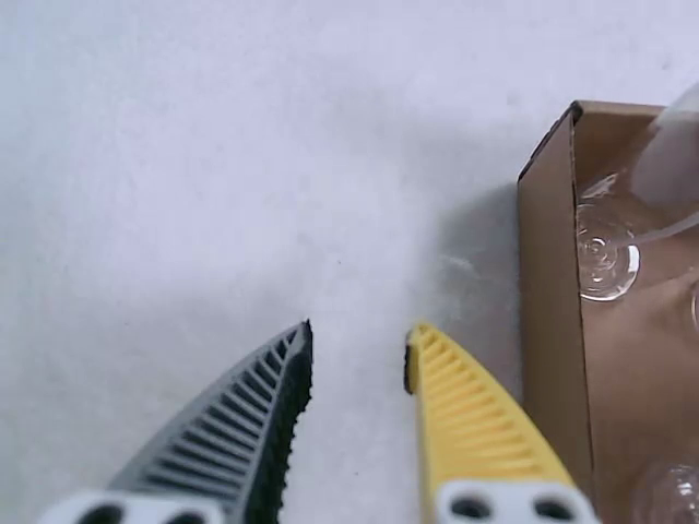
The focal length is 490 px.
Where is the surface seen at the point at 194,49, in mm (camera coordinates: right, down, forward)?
(-69, -95, 221)

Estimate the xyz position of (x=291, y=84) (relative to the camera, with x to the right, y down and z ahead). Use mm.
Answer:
(-26, -79, 218)

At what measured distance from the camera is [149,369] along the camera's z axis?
17.5cm

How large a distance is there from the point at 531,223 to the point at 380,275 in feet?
0.195

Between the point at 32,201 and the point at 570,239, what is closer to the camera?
the point at 570,239

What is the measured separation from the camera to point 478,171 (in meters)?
0.208

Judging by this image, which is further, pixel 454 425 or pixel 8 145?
pixel 8 145

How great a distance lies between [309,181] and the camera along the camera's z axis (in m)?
0.203

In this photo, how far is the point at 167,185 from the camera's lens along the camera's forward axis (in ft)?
0.653

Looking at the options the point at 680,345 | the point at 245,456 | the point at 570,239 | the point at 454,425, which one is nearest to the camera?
the point at 245,456

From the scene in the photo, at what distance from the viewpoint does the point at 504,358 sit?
0.181 metres

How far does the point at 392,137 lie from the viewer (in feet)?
0.695

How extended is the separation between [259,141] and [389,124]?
5.6 cm

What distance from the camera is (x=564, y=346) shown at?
5.72 inches

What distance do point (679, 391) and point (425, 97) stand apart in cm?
15.3

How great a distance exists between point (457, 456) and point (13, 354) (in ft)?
0.523

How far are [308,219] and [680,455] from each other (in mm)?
158

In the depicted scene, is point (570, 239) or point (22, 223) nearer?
point (570, 239)

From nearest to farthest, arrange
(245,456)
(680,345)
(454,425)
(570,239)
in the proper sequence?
(245,456)
(454,425)
(570,239)
(680,345)

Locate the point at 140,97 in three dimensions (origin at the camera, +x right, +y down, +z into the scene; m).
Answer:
(-0.089, -0.071, 0.211)

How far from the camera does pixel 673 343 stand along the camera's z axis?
0.608 feet

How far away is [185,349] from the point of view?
177 millimetres

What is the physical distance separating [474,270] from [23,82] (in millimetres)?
205
